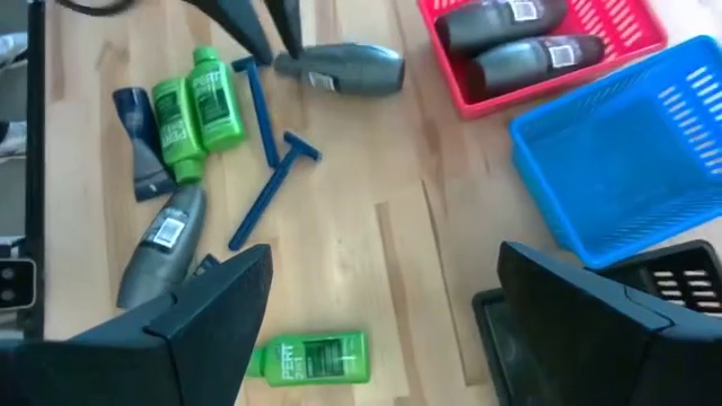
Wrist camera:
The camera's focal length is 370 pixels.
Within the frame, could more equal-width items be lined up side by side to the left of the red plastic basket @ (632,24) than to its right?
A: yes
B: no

A

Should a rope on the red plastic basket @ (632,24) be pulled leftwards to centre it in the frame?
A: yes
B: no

A

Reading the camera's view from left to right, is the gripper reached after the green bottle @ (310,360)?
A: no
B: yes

B

